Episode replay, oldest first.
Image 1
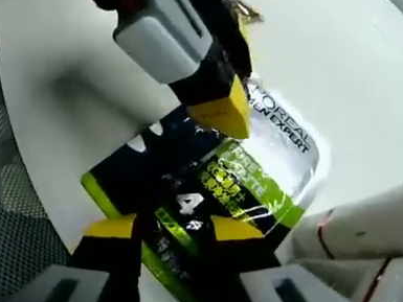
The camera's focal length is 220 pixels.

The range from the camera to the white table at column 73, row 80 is 15.1 cm.
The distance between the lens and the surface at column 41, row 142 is 13.0 cm.
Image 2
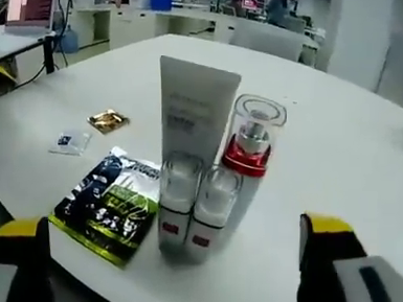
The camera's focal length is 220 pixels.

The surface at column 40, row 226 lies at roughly 8.1 cm from the camera.
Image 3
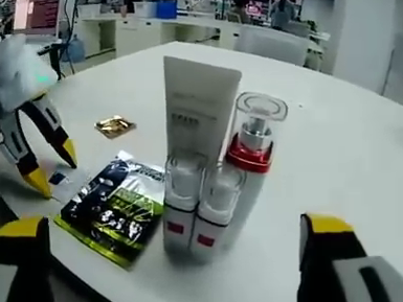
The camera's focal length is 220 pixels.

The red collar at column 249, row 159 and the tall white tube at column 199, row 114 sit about 5.0 cm from each other.
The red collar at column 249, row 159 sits 16.2 cm from the camera.
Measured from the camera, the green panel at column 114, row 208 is 25.2 cm away.
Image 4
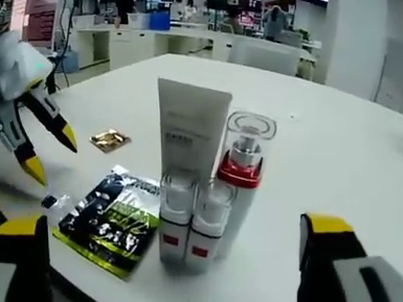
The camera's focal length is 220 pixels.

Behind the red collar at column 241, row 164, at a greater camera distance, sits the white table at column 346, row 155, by 28.0 cm.
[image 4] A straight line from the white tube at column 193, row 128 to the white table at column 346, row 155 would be 46.1 cm long.
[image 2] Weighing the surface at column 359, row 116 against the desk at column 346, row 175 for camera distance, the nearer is the desk at column 346, row 175.
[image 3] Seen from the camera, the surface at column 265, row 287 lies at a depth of 19.5 cm.
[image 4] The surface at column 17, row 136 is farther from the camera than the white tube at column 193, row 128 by 3.7 cm.
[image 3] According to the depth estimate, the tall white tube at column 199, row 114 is 16.1 cm from the camera.
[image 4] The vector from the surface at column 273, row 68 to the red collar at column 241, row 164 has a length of 118.1 cm.
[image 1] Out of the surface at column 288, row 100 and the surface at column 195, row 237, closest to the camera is the surface at column 195, row 237.
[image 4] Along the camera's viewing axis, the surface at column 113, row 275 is 19.9 cm out.
